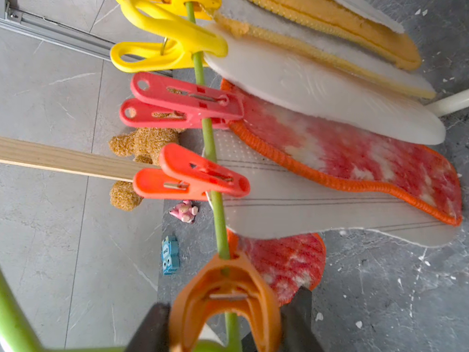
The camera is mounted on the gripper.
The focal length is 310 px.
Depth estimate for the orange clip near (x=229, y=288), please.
about 9.7 centimetres
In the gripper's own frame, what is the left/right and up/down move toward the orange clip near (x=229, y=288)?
0.0 centimetres to the right, then 0.6 centimetres up
